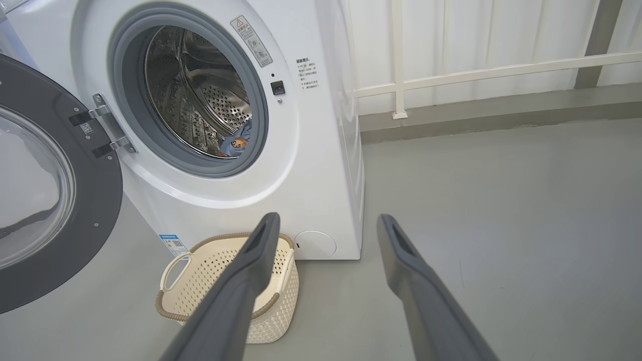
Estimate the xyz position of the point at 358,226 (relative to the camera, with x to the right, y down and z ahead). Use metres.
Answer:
(0.086, 0.106, 0.572)

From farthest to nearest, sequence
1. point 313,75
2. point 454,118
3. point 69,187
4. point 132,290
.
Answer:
point 454,118
point 132,290
point 69,187
point 313,75

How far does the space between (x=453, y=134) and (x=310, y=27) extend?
98.4 centimetres

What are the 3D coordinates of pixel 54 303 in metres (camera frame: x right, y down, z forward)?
(-0.828, 0.381, 0.712)

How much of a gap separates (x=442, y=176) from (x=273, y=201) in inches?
24.12

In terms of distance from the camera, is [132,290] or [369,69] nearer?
[132,290]

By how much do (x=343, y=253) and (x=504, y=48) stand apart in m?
1.106

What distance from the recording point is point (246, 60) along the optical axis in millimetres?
401

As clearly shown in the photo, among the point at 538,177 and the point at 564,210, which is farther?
the point at 538,177

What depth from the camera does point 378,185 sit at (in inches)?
34.80

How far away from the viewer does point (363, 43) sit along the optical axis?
105.1 centimetres

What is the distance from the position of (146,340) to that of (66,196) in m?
0.369

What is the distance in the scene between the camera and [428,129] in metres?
1.125

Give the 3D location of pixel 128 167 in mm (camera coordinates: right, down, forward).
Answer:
(-442, -31, 550)

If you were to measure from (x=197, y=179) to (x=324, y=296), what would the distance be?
0.391m

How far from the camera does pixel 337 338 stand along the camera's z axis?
46.7 cm

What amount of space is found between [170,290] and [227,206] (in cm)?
21.0

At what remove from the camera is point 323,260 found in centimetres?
63.7

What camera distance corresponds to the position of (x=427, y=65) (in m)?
1.079

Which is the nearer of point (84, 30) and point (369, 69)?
point (84, 30)

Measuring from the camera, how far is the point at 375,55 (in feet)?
3.507

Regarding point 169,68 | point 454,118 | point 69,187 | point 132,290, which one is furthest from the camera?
point 454,118

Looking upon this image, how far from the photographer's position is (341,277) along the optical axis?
23.02 inches
